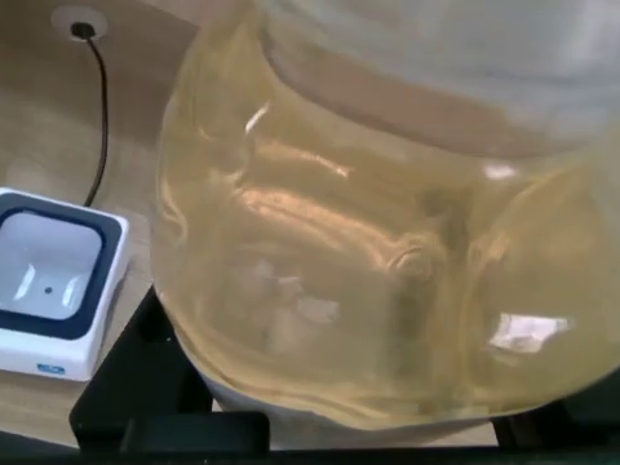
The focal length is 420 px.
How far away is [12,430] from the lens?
298 millimetres

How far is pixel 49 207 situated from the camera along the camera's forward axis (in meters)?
0.316

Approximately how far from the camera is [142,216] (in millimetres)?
408

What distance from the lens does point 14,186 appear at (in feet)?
1.235
